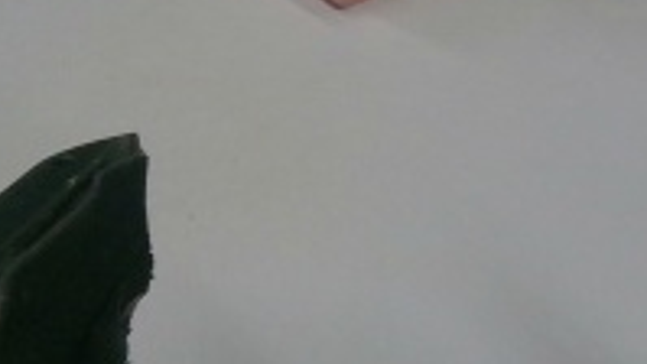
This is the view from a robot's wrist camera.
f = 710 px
1. the depth at the surface at (164, 235) in inches? Digits only.
8.8
2. What distance is the surface at (404, 154) from the camera at in inches? Digits only.
9.8
3. Looking at this photo, what's the depth of the surface at (203, 242) in inches? Digits only.
8.7
4. How far does the surface at (320, 167) lie from the point of view of this shot in inches? Digits only.
9.6
5. Give me the depth of the surface at (424, 307). Measure in inches. Digits only.
7.8
